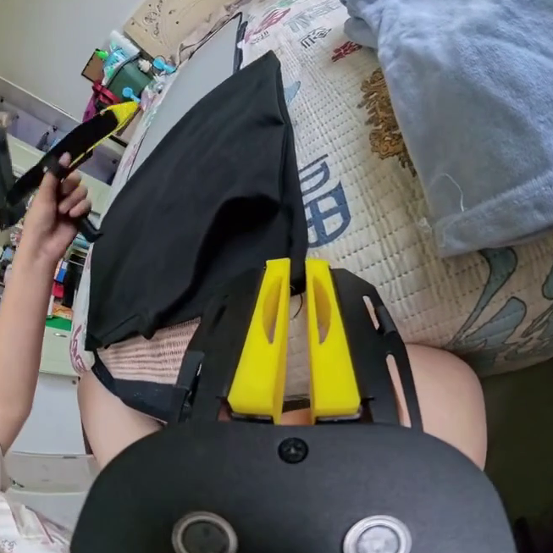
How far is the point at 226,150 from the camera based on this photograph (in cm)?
36.2

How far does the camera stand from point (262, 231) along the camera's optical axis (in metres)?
0.279

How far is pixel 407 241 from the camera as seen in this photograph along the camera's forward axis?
0.609ft

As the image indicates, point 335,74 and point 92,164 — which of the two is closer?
point 335,74

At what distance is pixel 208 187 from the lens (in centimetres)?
36.2

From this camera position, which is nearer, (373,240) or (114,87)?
(373,240)

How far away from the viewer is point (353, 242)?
0.219 m

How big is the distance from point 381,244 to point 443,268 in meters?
0.059

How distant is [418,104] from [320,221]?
5.81 inches

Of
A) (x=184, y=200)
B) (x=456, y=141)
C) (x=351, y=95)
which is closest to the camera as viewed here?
(x=456, y=141)

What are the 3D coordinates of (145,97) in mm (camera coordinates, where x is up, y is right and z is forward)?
(1794, -1379, 1839)

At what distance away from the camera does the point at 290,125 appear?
12.23 inches

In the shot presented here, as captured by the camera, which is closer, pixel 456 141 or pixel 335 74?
pixel 456 141

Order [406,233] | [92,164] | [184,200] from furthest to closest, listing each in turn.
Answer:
[92,164], [184,200], [406,233]

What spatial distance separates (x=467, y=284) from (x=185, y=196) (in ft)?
1.414

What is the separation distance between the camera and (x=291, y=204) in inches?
10.38

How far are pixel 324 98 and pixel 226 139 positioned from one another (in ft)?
0.584

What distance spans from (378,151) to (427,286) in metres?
0.152

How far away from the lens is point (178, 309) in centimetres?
33.6

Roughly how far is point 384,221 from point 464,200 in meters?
0.087

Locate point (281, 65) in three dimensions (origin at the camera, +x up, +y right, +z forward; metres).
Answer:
(0.456, 0.003, 0.400)

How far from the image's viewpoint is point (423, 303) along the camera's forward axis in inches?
6.86

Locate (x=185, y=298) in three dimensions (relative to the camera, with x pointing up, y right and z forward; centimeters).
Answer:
(-3.1, -12.9, 32.7)
